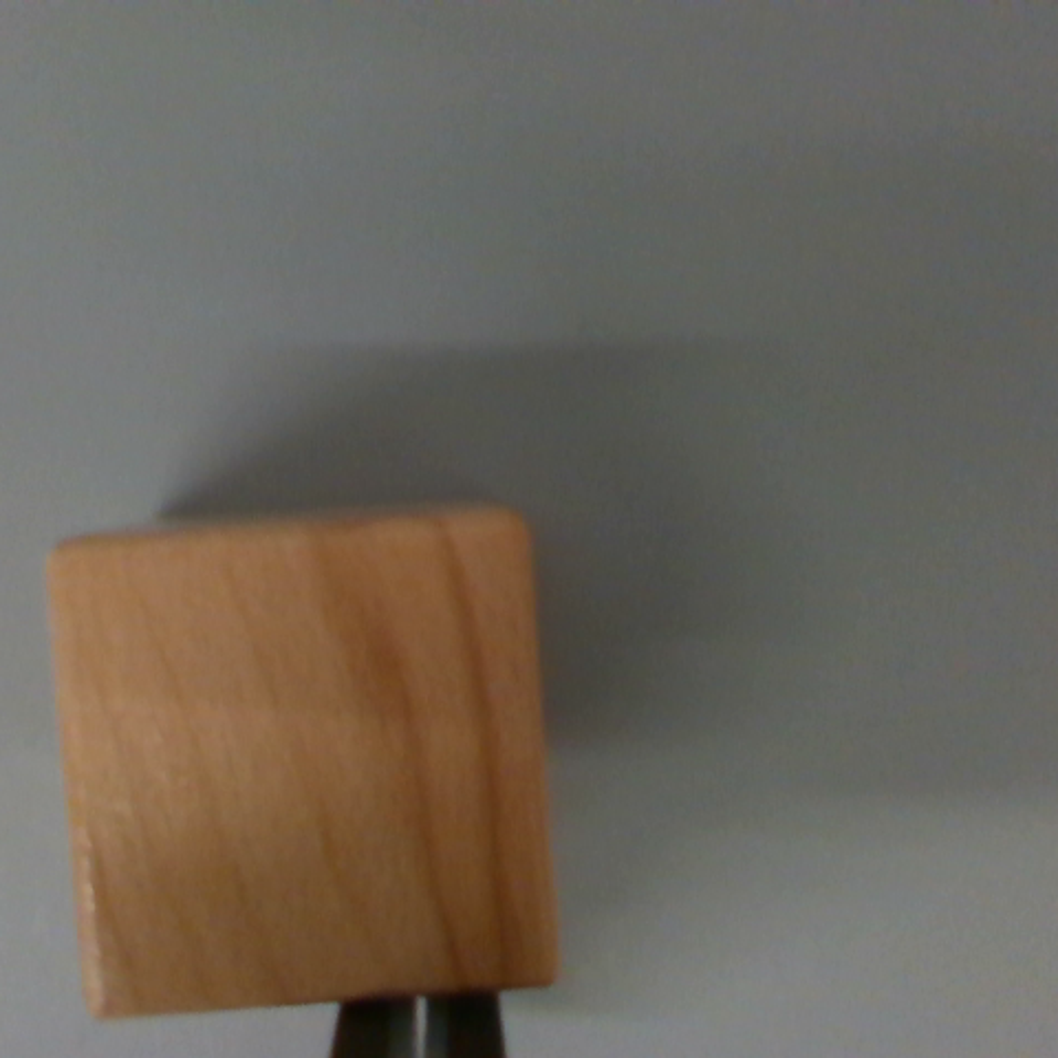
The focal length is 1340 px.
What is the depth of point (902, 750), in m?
0.166
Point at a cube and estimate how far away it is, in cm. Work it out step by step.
Location: (300, 761)
Endpoints: (62, 778), (543, 744)
Span in pixels = √((543 - 62)² + (778 - 744)²) = 482 px
True span ≈ 4.3 cm
Depth = focal length · true span / span in pixels = 1340 · 4.3 / 482 = 12.0 cm
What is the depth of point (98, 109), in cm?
15.8
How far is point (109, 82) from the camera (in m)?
0.157
